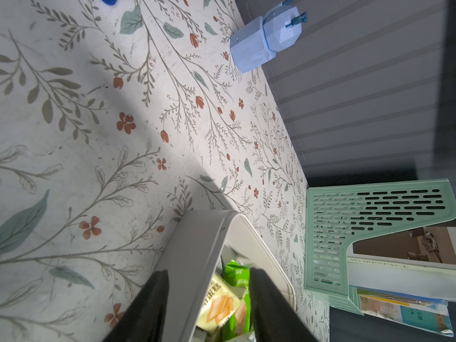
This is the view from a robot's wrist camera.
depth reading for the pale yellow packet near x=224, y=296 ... 7.0 inches
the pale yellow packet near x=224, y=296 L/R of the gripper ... Right
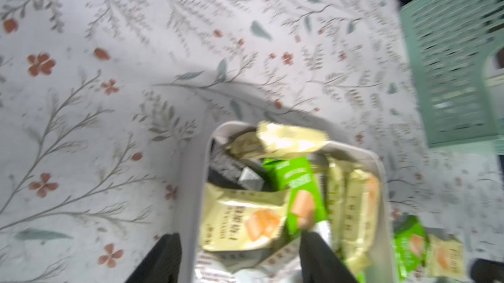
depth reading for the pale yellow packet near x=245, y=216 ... 6.6 inches
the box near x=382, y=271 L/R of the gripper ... Right
